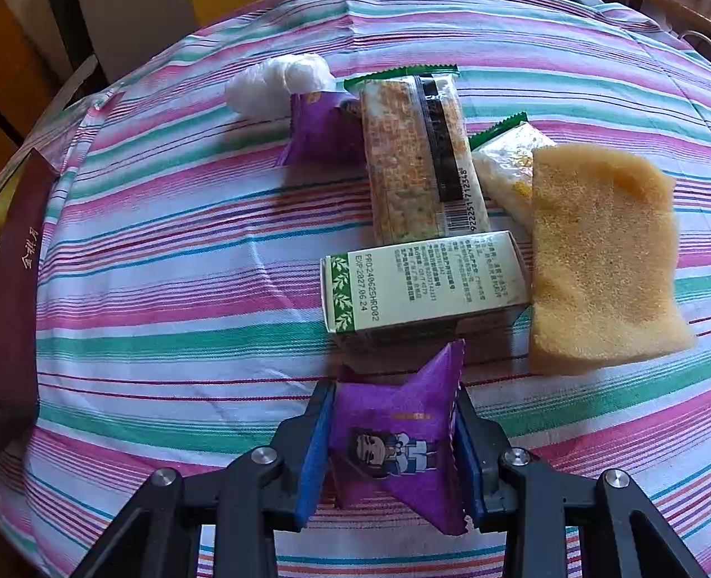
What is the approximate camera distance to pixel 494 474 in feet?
0.227

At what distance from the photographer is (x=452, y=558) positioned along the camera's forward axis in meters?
0.098

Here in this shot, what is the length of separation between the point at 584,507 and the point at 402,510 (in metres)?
0.073

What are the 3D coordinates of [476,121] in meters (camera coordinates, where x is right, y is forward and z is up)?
(0.072, 0.184, 0.104)

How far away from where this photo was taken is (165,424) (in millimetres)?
140

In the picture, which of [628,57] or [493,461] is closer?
[493,461]

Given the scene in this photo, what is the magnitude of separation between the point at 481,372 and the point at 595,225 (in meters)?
0.072

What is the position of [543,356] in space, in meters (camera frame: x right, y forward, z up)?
(0.050, 0.081, -0.018)

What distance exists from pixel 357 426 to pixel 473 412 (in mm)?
37

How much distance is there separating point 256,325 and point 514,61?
0.870 ft

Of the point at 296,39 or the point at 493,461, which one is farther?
the point at 296,39

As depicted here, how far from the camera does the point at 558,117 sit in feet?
0.582

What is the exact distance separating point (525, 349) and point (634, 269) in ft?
0.197

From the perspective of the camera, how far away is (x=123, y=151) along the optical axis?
240 millimetres

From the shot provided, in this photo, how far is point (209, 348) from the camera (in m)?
0.152

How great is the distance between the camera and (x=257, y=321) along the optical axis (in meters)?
0.153

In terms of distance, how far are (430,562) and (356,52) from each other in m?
0.329

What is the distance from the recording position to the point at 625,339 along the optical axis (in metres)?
0.072

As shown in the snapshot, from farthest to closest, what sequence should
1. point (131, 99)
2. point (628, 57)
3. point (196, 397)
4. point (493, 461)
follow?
point (131, 99) > point (628, 57) > point (196, 397) > point (493, 461)

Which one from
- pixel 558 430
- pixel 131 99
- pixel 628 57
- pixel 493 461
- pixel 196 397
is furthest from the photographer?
pixel 131 99

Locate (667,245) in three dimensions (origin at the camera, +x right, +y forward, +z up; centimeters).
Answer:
(9.9, 7.5, 1.5)

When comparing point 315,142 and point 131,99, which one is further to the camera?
point 131,99

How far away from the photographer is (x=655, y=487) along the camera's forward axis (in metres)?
0.088
